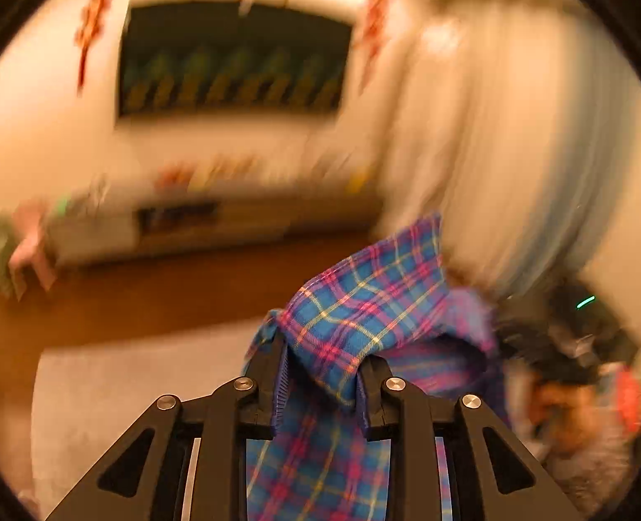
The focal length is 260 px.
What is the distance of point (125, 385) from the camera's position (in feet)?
1.19

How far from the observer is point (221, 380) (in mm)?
437

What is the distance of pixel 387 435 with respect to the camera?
0.07 metres

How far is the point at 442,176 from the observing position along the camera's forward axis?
1.79 m

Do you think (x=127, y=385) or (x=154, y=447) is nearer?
(x=154, y=447)

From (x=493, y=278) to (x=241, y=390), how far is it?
6.533 feet

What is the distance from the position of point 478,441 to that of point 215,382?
0.49 m

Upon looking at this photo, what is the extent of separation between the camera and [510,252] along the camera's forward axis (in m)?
1.42

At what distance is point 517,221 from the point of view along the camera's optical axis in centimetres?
133.9

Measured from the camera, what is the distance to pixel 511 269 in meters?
1.43

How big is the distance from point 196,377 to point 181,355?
0.226ft

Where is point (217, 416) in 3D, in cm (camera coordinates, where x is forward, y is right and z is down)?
(6.1, -3.0, 4.6)

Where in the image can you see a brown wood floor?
(150,300)

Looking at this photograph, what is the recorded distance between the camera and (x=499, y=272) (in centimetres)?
152.2

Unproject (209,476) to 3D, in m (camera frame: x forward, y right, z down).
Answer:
(0.042, -0.027, 0.053)

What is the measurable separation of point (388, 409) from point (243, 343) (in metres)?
0.51
